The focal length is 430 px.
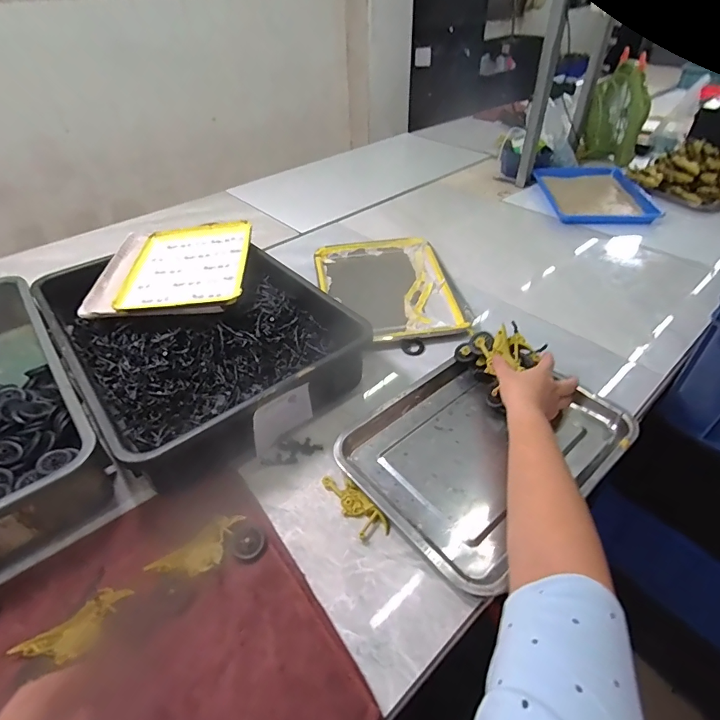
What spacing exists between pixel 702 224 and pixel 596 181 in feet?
1.036

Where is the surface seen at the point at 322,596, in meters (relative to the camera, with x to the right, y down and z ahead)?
(-0.039, 0.247, 0.444)

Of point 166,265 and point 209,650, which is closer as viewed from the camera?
point 209,650

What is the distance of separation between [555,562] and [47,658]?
1.553 ft

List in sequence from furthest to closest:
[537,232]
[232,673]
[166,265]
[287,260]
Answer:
1. [537,232]
2. [287,260]
3. [166,265]
4. [232,673]

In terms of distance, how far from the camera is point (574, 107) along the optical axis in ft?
4.600

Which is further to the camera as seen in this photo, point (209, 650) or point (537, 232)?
point (537, 232)

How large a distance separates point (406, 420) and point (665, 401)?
0.436 metres

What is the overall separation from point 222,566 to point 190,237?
0.631 m

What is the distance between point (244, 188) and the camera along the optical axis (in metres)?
1.401

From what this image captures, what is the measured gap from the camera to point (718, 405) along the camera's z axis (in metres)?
0.639

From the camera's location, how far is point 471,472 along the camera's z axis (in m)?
0.543

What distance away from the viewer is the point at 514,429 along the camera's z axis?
0.494m

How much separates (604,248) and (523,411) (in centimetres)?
71.8

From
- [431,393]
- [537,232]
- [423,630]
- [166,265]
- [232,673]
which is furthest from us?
[537,232]

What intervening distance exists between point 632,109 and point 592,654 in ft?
5.169

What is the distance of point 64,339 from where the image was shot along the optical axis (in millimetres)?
639

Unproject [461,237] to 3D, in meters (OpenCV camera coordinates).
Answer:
(0.264, -0.320, 1.114)

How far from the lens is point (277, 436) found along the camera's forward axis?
0.583 meters

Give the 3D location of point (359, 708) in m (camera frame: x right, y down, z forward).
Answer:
(0.000, 0.298, 0.364)

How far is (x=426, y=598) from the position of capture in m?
0.440

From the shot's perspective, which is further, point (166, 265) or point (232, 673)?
point (166, 265)

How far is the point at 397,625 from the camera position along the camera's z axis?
1.393ft
